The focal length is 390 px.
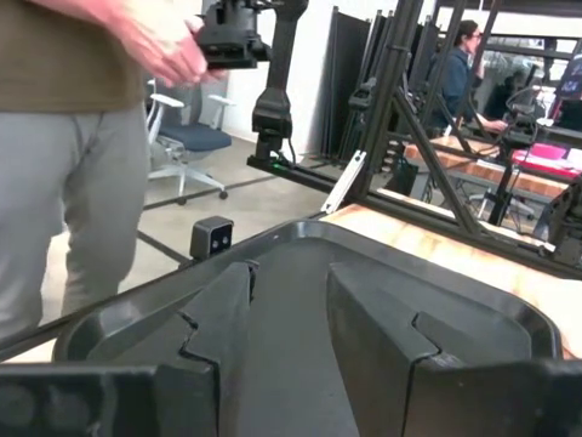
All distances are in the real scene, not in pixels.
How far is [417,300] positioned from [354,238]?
13.5cm

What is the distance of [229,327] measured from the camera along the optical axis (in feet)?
0.231

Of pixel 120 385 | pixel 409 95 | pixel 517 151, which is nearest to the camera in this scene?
pixel 120 385

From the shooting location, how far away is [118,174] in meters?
0.763

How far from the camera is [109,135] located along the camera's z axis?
715mm

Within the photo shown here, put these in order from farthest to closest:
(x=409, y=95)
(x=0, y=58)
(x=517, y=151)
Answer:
(x=517, y=151) → (x=409, y=95) → (x=0, y=58)

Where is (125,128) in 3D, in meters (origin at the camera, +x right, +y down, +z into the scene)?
(-0.321, -0.175, 0.739)

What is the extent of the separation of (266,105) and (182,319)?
819 millimetres

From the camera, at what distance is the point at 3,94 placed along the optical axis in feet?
1.784

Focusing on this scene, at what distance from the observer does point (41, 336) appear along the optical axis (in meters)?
0.295

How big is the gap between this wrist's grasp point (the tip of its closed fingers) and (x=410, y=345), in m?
0.048

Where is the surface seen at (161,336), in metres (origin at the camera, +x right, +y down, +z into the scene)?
(-0.022, 0.020, 0.064)

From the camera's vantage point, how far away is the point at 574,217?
25.40 inches

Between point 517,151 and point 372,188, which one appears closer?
point 372,188

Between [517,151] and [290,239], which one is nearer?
[290,239]

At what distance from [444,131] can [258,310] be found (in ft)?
6.094

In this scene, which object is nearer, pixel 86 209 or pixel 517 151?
pixel 86 209

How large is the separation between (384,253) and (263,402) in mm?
321

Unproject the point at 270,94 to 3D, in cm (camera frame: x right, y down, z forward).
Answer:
(-4.4, -26.1, 82.9)

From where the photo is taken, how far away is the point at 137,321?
0.341 metres

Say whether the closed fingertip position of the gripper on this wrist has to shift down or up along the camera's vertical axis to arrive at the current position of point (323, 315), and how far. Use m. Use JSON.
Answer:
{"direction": "down", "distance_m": 0.082}

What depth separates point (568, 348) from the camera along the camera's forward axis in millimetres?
461

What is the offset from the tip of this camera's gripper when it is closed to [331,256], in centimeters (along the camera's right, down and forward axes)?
(5.3, 3.4, 43.9)

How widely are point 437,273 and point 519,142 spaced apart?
1191mm

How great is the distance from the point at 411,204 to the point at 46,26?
2.326ft

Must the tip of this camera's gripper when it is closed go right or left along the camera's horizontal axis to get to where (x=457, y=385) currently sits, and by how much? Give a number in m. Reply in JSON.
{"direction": "right", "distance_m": 0.020}

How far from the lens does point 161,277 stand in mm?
384
